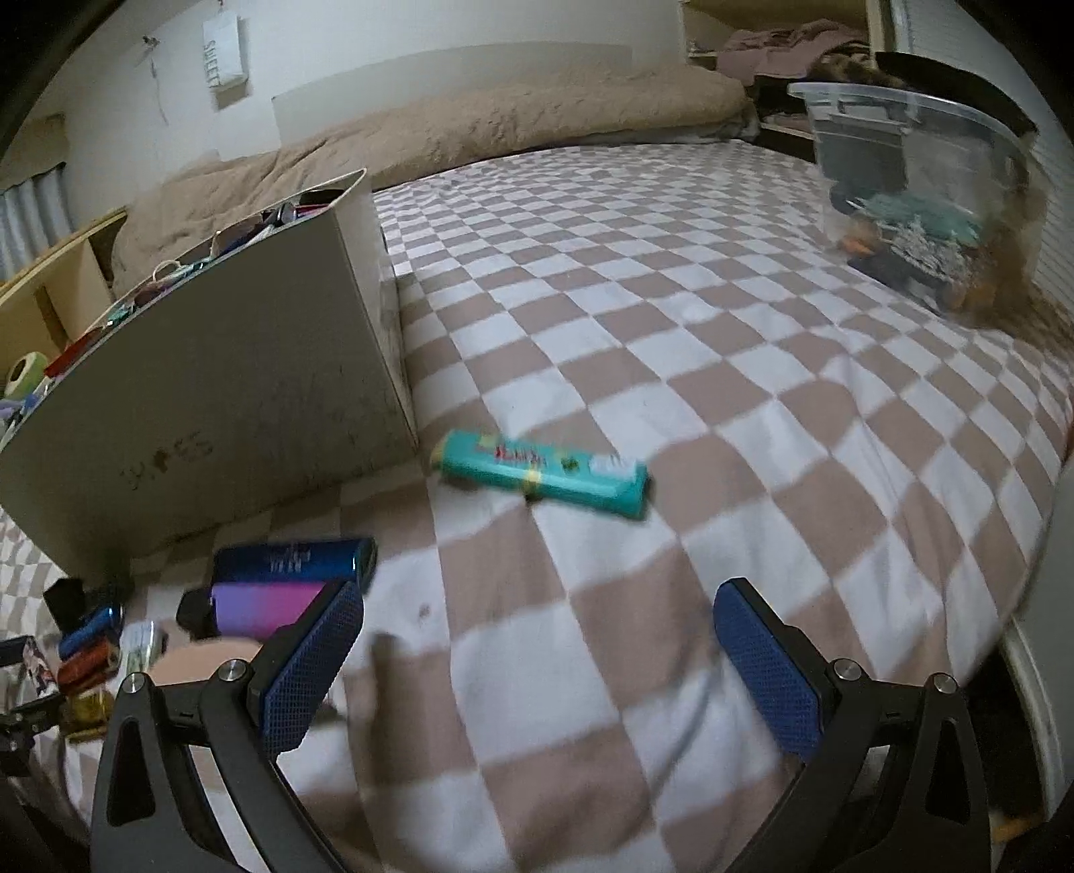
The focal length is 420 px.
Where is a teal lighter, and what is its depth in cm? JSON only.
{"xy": [609, 483], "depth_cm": 13.5}
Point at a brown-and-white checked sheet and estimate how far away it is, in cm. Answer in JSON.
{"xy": [538, 701], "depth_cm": 9.6}
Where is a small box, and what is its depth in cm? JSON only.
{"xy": [252, 389], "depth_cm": 13.0}
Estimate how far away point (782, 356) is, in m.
0.185
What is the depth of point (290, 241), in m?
0.102
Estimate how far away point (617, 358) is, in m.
0.199
